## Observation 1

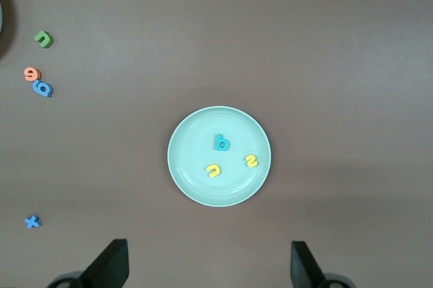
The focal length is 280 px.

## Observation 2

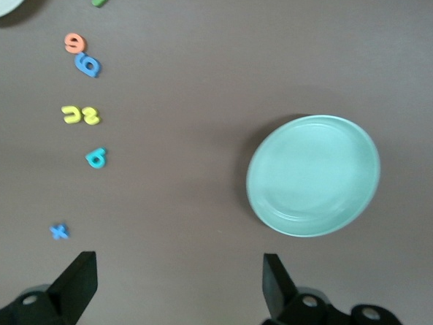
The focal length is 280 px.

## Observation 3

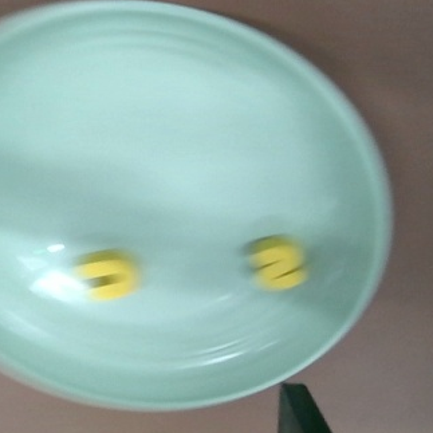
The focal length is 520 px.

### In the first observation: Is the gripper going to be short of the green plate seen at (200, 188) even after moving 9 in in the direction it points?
yes

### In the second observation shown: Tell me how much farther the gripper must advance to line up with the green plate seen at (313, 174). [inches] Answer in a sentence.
Moving straight along its axis, the tool tip reaches the level of the green plate seen at (313, 174) after 11.1 in.

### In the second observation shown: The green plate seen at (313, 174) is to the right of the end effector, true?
yes

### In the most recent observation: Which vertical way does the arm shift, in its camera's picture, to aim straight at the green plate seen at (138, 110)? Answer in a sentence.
For the jaws to point directly at the green plate seen at (138, 110), the camera frame direction is up.

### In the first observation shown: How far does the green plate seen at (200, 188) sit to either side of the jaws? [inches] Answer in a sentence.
The sideways correction needed to align the end effector with the green plate seen at (200, 188) is 1.8 in to the left.

